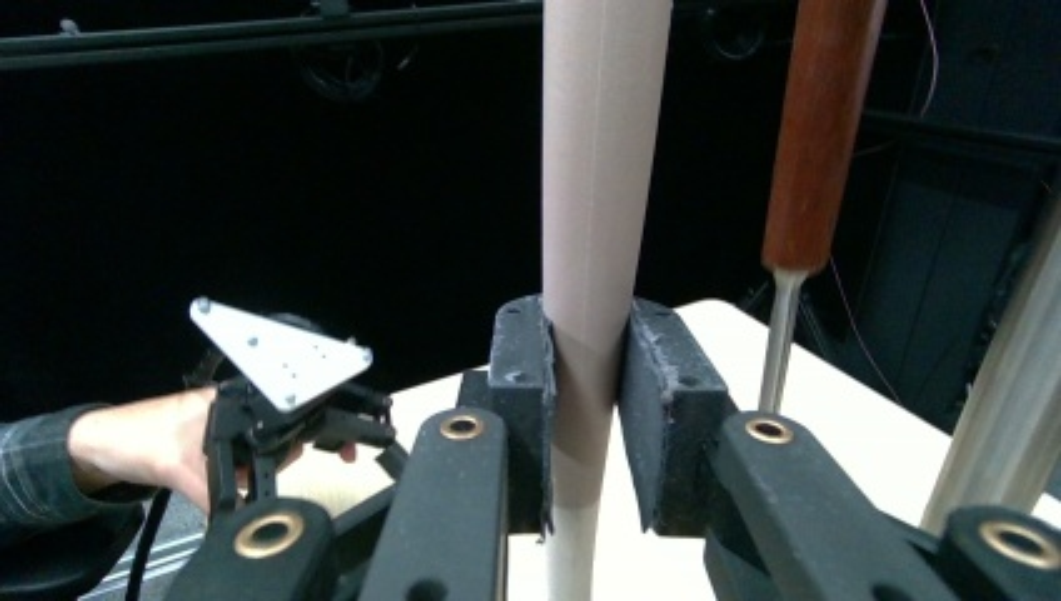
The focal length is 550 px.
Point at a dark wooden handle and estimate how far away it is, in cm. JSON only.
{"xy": [809, 184], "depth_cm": 13.8}
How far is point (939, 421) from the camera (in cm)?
129.6
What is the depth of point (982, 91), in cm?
105.1
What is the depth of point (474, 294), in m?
1.23
